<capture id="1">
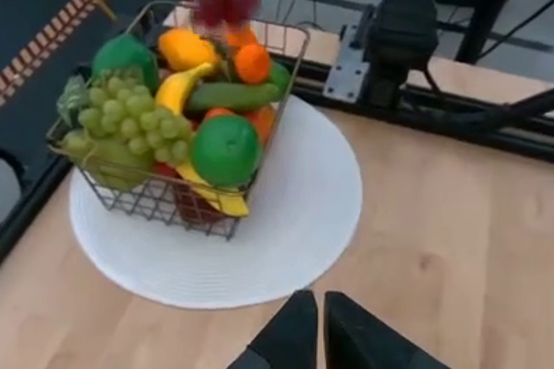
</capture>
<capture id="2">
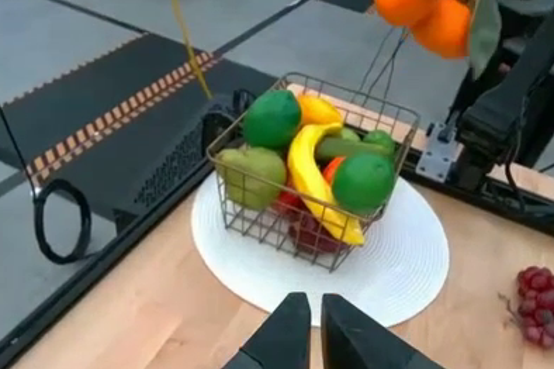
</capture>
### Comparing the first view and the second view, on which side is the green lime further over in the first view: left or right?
Left.

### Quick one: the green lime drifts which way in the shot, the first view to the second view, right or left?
Right.

